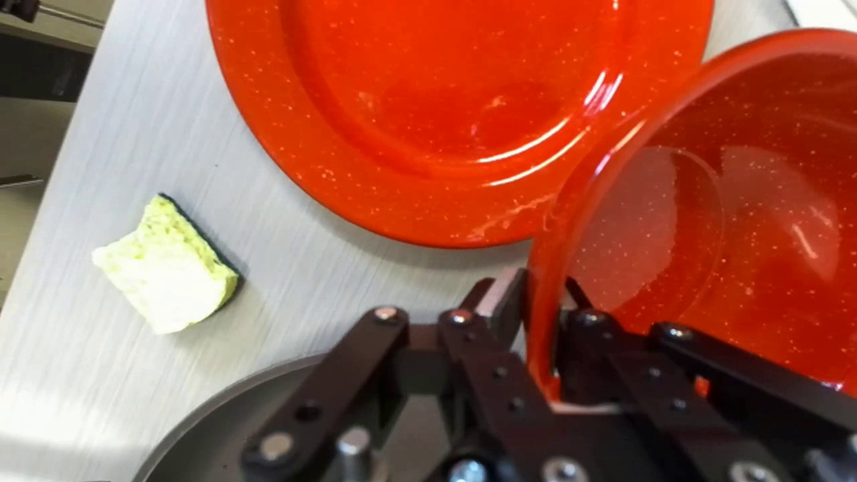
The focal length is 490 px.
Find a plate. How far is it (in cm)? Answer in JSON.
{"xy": [426, 108], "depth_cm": 27.6}
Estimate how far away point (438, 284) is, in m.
0.304
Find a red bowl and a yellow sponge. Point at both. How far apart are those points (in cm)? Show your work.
Red bowl: at (700, 233), depth ~ 22.0 cm
Yellow sponge: at (162, 265), depth ~ 27.6 cm
Difference in the image plane ~ 27.1 cm
Depth difference = 27.6 - 22.0 = 5.6 cm
Total distance = sqrt(difference in the image plane**2 + depth difference**2) = sqrt(27.1**2 + 5.6**2) = 27.7 cm
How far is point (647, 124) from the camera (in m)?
0.135
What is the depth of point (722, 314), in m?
0.224
